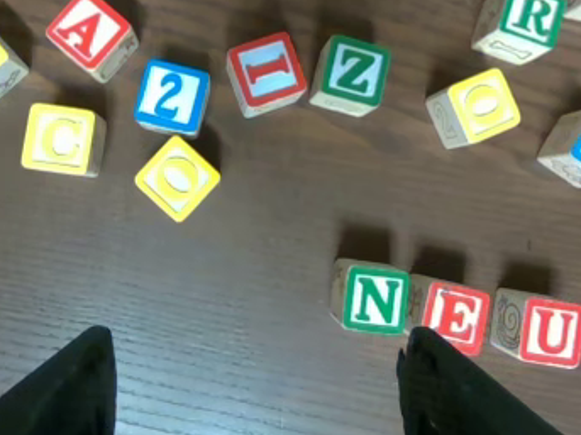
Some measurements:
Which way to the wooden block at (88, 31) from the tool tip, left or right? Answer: left
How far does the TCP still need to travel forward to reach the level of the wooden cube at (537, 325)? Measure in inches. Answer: 5.1 in
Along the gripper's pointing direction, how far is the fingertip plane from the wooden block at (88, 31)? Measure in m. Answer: 0.185 m
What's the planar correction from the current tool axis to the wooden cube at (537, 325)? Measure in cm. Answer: 13.6 cm right; 11.1 cm down
